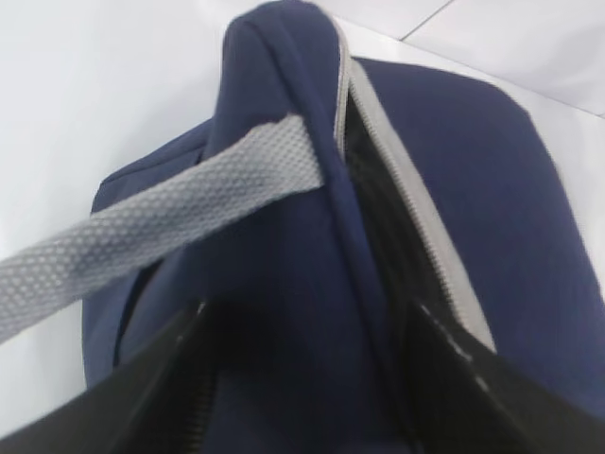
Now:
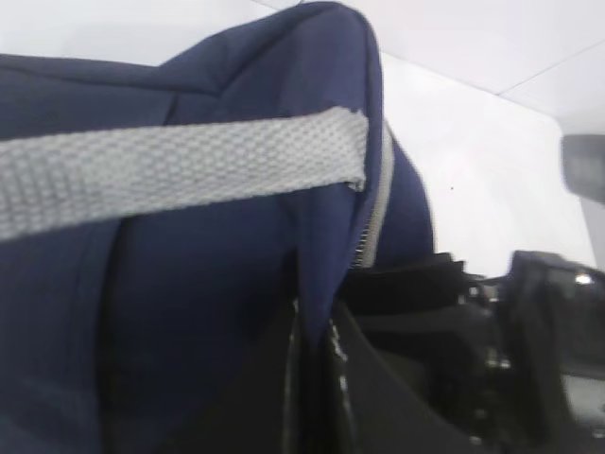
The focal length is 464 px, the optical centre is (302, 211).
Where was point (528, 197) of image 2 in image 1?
out of view
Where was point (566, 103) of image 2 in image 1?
out of view
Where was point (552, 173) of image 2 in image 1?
out of view
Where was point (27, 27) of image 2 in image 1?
[169, 71]
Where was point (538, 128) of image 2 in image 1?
out of view
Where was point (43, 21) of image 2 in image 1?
[182, 63]
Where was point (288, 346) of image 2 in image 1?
on the gripper
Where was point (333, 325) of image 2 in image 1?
on the gripper
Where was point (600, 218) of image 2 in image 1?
out of view
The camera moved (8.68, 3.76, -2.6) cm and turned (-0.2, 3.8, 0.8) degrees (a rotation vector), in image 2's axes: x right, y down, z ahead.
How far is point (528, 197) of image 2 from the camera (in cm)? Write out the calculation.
Match in image 1: out of view, so can't triangulate
Depth ≈ 73.8 cm
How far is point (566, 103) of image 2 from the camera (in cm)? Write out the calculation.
Match in image 1: out of view, so can't triangulate
Depth ≈ 82.0 cm
